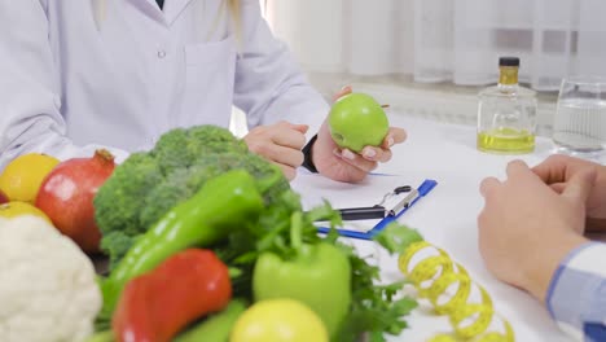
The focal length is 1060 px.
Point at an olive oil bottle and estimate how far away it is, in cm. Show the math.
Location: (506, 113)
Edges: (505, 153), (509, 57)
Size in pixels = sqrt((509 - 505)^2 + (153 - 57)^2) = 96 px
True size ≈ 15.8 cm
Distance from the camera = focal length * true size / size in pixels = 1060 * 15.8 / 96 = 174.5 cm
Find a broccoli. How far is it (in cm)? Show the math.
Location: (174, 182)
Edges: (96, 215), (246, 150)
Size in pixels = sqrt((246 - 96)^2 + (215 - 150)^2) = 163 px
True size ≈ 15.4 cm
Distance from the camera = focal length * true size / size in pixels = 1060 * 15.4 / 163 = 100.1 cm
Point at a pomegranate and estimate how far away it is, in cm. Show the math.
Location: (75, 197)
Edges: (71, 239), (82, 158)
Size in pixels = sqrt((82 - 71)^2 + (239 - 158)^2) = 82 px
True size ≈ 8.3 cm
Distance from the camera = focal length * true size / size in pixels = 1060 * 8.3 / 82 = 107.3 cm
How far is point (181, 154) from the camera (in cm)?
103.1
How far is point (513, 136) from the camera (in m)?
1.700
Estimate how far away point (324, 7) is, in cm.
220.9
